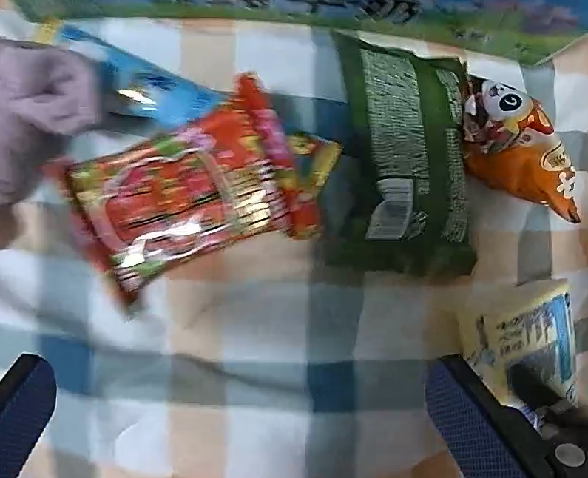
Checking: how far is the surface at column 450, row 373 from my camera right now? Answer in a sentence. Along the camera's viewing axis, the surface at column 450, row 373 is 109 millimetres out.
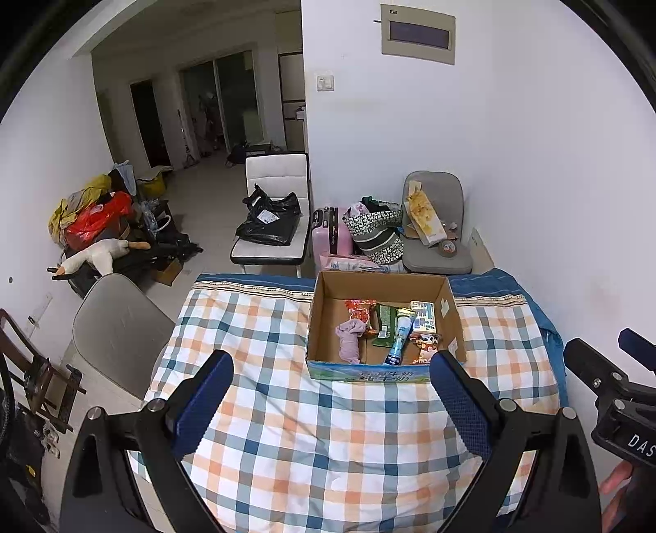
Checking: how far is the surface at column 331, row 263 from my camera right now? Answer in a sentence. Along the camera's viewing axis, the surface at column 331, row 263 is 1367 millimetres out.
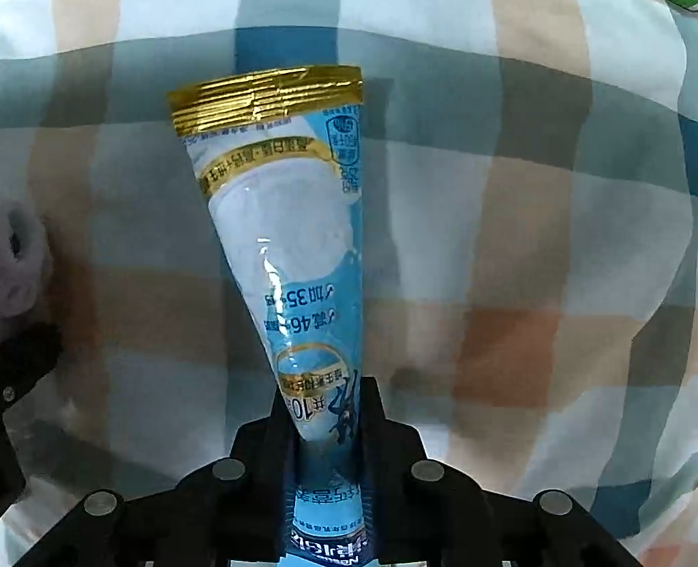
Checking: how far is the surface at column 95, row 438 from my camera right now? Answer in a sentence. Along the camera's viewing axis, the surface at column 95, row 438 is 135 millimetres out.
